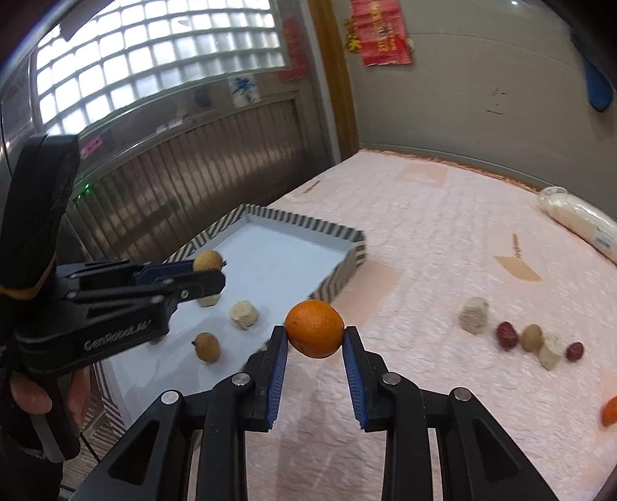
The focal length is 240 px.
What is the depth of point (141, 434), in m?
0.046
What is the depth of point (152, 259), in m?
0.417
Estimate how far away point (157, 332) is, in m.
0.093
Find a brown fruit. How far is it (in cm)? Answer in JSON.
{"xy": [206, 345], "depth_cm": 19.7}
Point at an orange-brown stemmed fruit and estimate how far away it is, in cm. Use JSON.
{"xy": [313, 326], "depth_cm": 11.0}
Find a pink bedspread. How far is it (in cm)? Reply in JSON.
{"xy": [435, 223], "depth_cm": 30.3}
